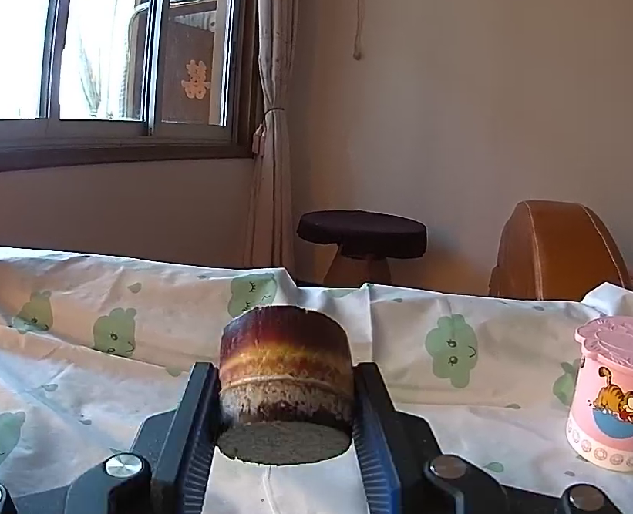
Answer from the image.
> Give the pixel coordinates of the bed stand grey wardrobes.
Bed stand grey wardrobes not found.
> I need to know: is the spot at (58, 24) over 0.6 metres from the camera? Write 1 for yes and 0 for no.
1
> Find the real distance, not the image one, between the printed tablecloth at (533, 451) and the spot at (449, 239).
Approx. 2.19 metres.
